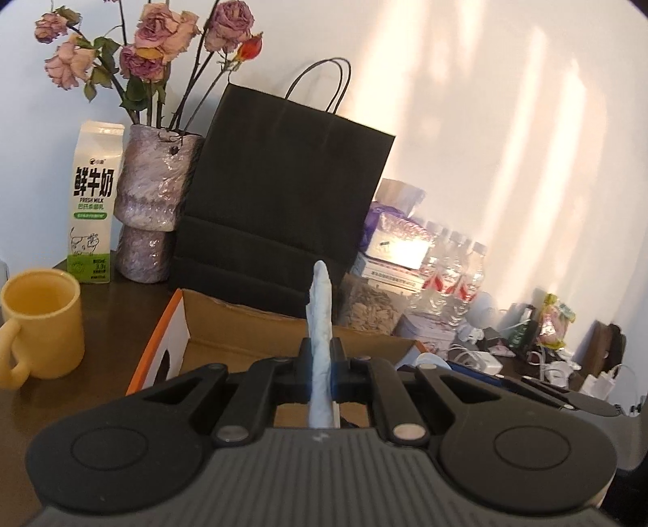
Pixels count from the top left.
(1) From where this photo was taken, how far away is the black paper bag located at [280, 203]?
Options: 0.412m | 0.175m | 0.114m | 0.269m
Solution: 0.412m
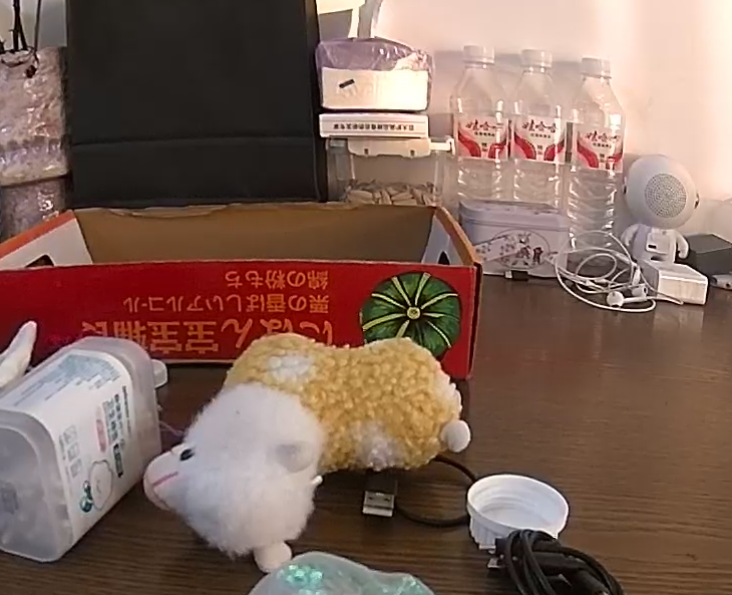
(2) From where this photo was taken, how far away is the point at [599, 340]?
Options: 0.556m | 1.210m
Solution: 0.556m
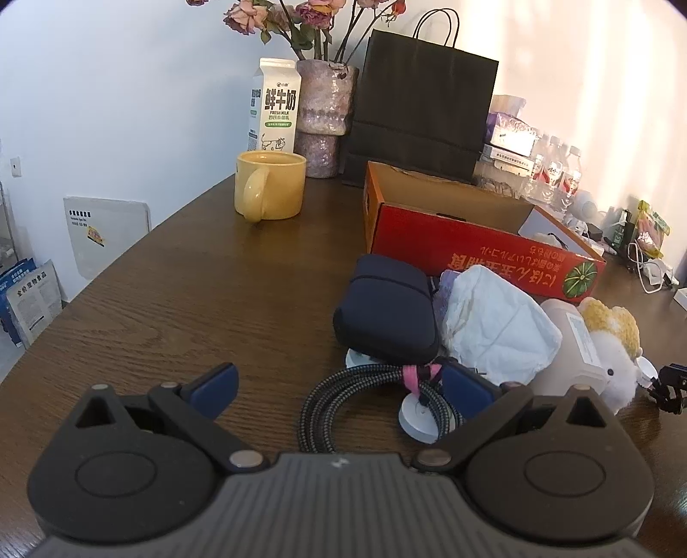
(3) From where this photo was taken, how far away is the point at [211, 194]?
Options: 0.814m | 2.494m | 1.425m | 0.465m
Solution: 0.465m
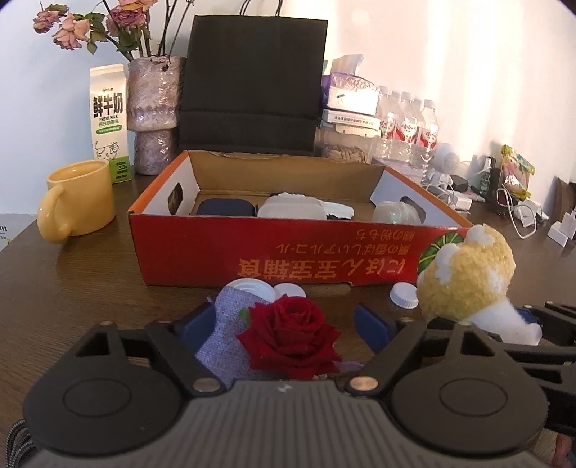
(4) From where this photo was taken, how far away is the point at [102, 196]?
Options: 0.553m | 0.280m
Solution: 0.280m
